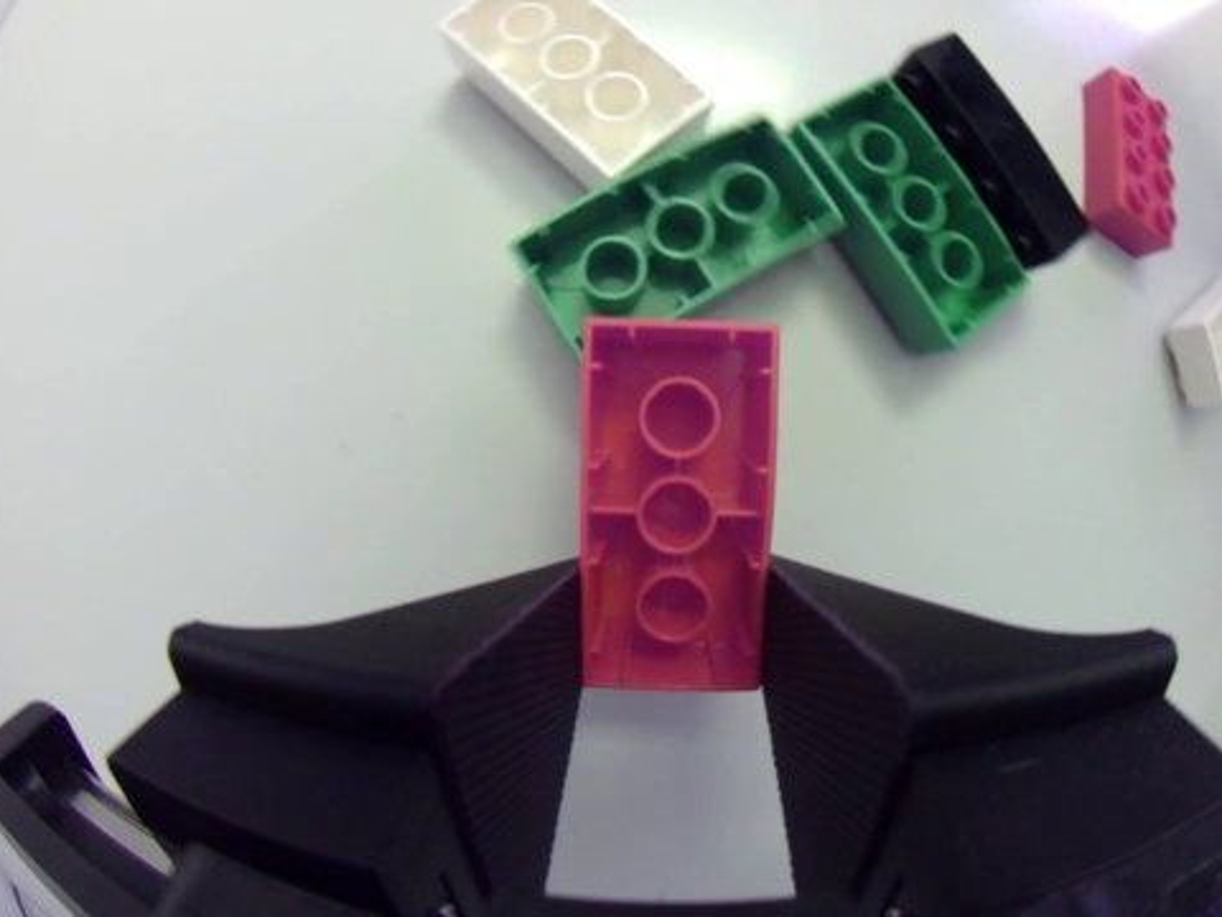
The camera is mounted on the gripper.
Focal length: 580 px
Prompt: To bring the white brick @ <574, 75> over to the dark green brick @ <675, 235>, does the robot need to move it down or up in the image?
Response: down

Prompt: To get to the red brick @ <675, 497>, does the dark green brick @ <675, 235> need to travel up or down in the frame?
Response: down

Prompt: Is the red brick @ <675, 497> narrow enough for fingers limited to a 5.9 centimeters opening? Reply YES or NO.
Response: YES

